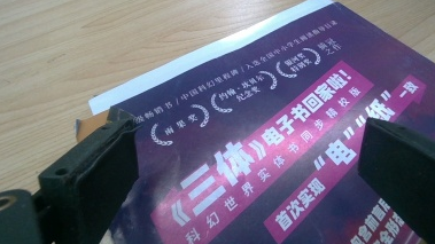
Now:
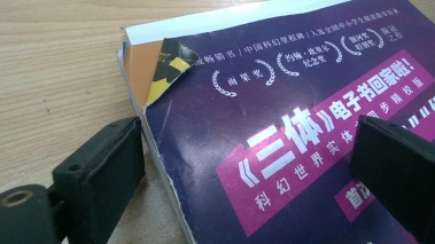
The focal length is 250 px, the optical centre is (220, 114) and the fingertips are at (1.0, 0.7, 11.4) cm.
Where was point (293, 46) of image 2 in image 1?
[227, 84]
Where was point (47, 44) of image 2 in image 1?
[38, 123]
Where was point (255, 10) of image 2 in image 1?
[194, 57]
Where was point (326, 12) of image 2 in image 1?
[261, 42]
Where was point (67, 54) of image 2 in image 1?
[53, 128]
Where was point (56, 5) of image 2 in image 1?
[44, 88]
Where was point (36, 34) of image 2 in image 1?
[29, 117]
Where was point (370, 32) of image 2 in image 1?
[306, 51]
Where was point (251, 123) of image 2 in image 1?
[185, 166]
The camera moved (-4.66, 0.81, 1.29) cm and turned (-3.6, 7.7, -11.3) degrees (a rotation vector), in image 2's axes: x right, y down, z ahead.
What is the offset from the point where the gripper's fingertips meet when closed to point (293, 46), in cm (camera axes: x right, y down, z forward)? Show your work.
In image 1: (227, 84)
Lens distortion: small
Without the rotation = (227, 84) rotated by (3.6, -7.7, 11.3) degrees = (201, 67)
Parallax in x = 201 − 293 = -92 px
Pixels from centre = 201 − 220 = -19 px
Depth = (focal length × move right − pixels from centre × move ahead) / parallax = (250 × (-4.66) − (-19) × 1.29) / (-92) = (-1165 − (-24.51)) / (-92) = -1140.49 / (-92) = 12.4 cm
Right of the camera = (x − centre x) × depth / focal length = (293 − 220) × 12.4 / 250 = 3.6 cm
Down from the camera = (y − centre y) × depth / focal length = (46 − 114) × 12.4 / 250 = -3.4 cm
From the fingertips = (right, down, depth) − fingertips = (3.6, -3.4, 12.4) − (1.0, 0.7, 11.4) = (2.6, -4.1, 1.0) cm
Between the fingers? no
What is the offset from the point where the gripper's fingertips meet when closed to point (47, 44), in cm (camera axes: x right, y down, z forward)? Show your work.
In image 1: (38, 123)
Lens distortion: small
Without the rotation = (38, 123) rotated by (3.6, -7.7, 11.3) degrees = (-16, 64)
Parallax in x = -16 − 47 = -63 px
Pixels from centre = -16 − 220 = -236 px
Depth = (focal length × move right − pixels from centre × move ahead) / parallax = (250 × (-4.66) − (-236) × 1.29) / (-63) = (-1165 − (-304.44)) / (-63) = -860.56 / (-63) = 13.7 cm
Right of the camera = (x − centre x) × depth / focal length = (47 − 220) × 13.7 / 250 = -9.5 cm
Down from the camera = (y − centre y) × depth / focal length = (44 − 114) × 13.7 / 250 = -3.8 cm
From the fingertips = (right, down, depth) − fingertips = (-9.5, -3.8, 13.7) − (1.0, 0.7, 11.4) = (-10.5, -4.5, 2.3) cm
Between the fingers? no
